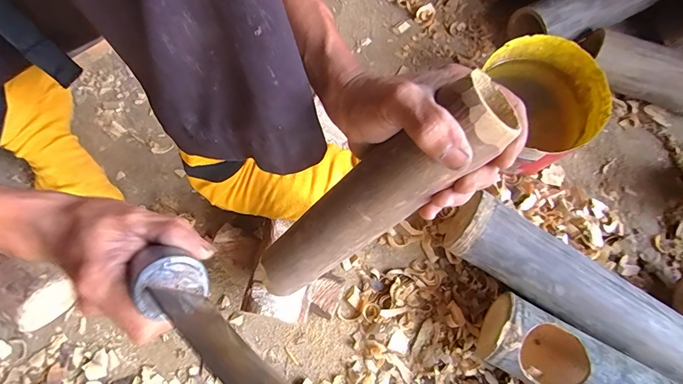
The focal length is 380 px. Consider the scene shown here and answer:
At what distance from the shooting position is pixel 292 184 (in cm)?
37.6

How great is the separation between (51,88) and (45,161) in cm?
9.3

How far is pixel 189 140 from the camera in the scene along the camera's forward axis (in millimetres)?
302

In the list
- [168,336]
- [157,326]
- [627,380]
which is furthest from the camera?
[168,336]

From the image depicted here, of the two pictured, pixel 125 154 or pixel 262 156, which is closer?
pixel 262 156

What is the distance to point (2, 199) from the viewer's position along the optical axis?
0.801ft

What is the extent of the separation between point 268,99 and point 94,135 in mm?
391

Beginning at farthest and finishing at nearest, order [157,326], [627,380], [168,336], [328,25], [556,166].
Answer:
1. [556,166]
2. [168,336]
3. [627,380]
4. [328,25]
5. [157,326]

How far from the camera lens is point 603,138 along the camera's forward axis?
0.512m

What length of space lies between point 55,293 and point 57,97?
22.9 centimetres

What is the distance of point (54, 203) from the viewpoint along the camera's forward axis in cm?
25.4

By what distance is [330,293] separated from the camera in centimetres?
42.4

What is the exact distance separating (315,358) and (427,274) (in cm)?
16.7

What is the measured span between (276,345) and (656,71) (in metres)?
0.575

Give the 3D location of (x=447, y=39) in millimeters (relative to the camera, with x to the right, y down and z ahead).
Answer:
(160, -231, 568)

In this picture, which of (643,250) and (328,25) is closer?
(328,25)

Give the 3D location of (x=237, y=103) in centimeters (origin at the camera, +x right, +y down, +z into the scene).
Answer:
(-7.0, -6.0, 25.3)

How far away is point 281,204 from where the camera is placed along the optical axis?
0.379 meters

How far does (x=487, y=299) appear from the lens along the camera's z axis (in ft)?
1.487

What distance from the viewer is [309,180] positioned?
0.381m

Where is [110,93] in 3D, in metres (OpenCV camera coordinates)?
(-0.322, -0.138, 0.523)

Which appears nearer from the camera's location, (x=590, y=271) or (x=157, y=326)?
(x=157, y=326)

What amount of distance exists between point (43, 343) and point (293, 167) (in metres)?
0.392
